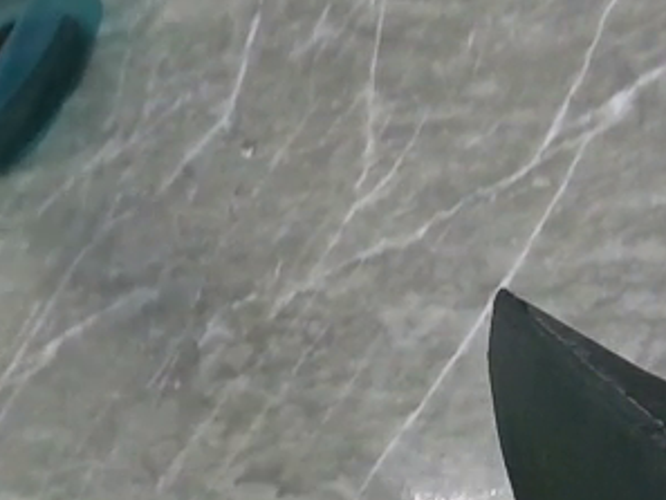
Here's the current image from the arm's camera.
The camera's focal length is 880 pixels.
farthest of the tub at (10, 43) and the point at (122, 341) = the tub at (10, 43)
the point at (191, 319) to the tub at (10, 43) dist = 10.7 inches
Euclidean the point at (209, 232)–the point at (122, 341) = 3.5 inches
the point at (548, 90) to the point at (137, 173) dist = 11.6 inches
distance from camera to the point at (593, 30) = 18.8 inches
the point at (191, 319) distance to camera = 20.7 inches
